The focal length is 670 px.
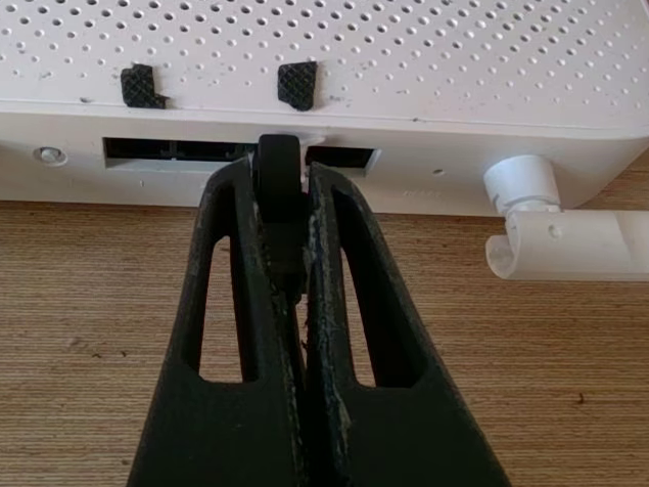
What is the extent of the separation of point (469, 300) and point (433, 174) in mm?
30

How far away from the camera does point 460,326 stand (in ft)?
0.496

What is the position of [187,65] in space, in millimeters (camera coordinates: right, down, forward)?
(-26, -34, 124)

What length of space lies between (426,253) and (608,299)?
4.2 centimetres

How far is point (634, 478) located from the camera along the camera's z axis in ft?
0.472

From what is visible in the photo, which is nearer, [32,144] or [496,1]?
[32,144]

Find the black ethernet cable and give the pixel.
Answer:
(279, 166)

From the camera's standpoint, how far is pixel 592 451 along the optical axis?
0.474 ft

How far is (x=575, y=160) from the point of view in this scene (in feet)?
0.466

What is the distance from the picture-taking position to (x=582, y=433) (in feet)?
0.479

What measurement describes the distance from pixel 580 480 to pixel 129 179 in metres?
0.108

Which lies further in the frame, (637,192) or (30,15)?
(637,192)

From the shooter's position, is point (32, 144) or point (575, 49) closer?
point (32, 144)

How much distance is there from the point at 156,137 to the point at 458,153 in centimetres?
6.0

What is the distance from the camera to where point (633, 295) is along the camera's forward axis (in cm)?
16.4

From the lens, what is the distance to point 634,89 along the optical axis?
14.3 centimetres

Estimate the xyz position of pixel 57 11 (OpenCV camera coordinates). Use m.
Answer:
(-0.053, -0.046, 0.124)

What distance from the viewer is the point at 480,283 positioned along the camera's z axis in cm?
15.7
